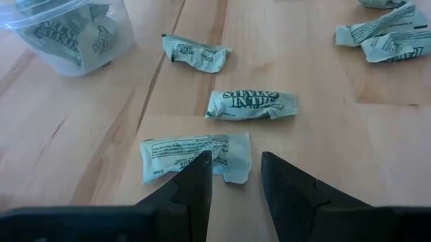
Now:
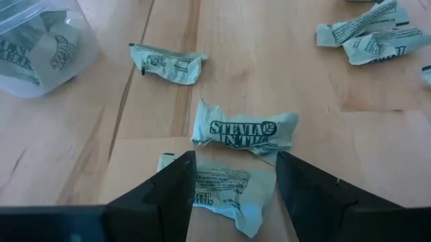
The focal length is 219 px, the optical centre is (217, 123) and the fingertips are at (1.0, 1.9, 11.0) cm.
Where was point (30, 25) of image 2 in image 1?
[79, 13]
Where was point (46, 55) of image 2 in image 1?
[89, 40]
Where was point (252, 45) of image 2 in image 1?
[274, 42]
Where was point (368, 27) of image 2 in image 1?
[386, 30]
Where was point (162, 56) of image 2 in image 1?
[191, 46]
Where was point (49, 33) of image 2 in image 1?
[93, 22]
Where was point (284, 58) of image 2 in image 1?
[303, 54]
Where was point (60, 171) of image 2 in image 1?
[93, 139]
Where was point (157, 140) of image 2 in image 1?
[181, 118]
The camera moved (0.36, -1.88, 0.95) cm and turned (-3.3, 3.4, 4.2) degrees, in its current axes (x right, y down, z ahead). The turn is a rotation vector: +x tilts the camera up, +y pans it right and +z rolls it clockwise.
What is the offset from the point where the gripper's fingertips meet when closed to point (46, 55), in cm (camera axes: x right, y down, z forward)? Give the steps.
Match in image 1: (89, 40)
Lens distortion: small
Corrected for the turn = (89, 40) rotated by (3.3, -3.4, -4.2) degrees = (61, 32)
Parallax in y = 32 - 55 = -23 px
Pixels from centre = 32 - 123 = -91 px
Depth = (focal length · move down - pixels from centre · move ahead) / parallax = (219 · (-1.88) - (-91) · 0.95) / (-23) = (-411.72 - (-86.45)) / (-23) = -325.27 / (-23) = 14.1 cm
Right of the camera ≈ -11.2 cm
Down from the camera ≈ -4.5 cm
From the fingertips = (right, down, depth) - fingertips = (-11.2, -4.5, 14.1) - (1.0, 1.9, 11.0) = (-12.2, -6.4, 3.1) cm
Between the fingers? no
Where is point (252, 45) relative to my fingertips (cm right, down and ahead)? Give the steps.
Match in image 1: (274, 42)
Lens distortion: small
Corrected for the turn = (274, 42) rotated by (3.3, -3.4, -4.2) degrees = (255, 25)
Parallax in y = 25 - 45 = -20 px
Pixels from centre = 25 - 123 = -98 px
Depth = (focal length · move down - pixels from centre · move ahead) / parallax = (219 · (-1.88) - (-98) · 0.95) / (-20) = (-411.72 - (-93.1)) / (-20) = -318.62 / (-20) = 15.9 cm
Right of the camera = (x - centre x) · depth / focal length = (252 - 217) · 15.9 / 219 = 2.5 cm
Down from the camera = (y - centre y) · depth / focal length = (45 - 123) · 15.9 / 219 = -5.7 cm
From the fingertips = (right, down, depth) - fingertips = (2.5, -5.7, 15.9) - (1.0, 1.9, 11.0) = (1.5, -7.6, 4.9) cm
Between the fingers? no
